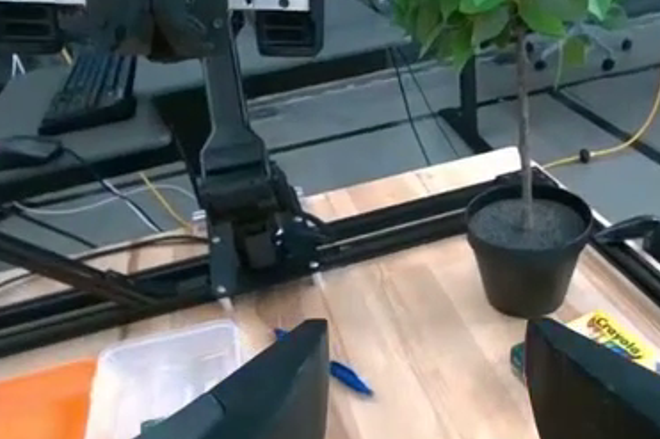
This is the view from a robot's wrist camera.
Q: how far do my fingers have to go to hit the blue pen located at (x=358, y=386), each way
Give it in cm. Return JSON. Use signs: + is right and up and forward.
A: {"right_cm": -3.1, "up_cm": -25.6, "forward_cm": 35.6}
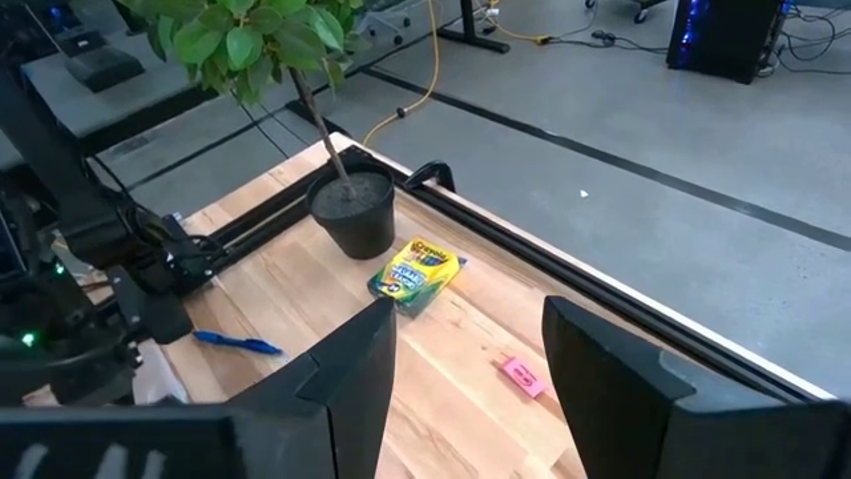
Q: how far do my fingers have to go to hit the pink marker, each way
Give it in cm. Return JSON. Positive means right and up and forward.
A: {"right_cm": 7.6, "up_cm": -24.0, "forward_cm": 29.1}
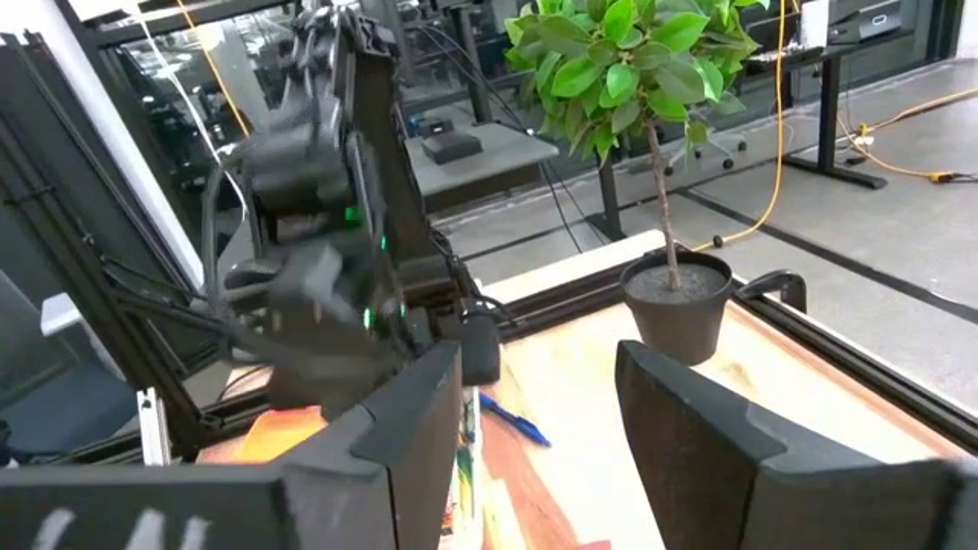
Q: how far do my fingers have to go to hit the potted plant, each way
Give it in cm. Return JSON. Use signs: + is right and up and forward.
A: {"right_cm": 8.9, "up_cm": 7.5, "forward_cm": 31.8}
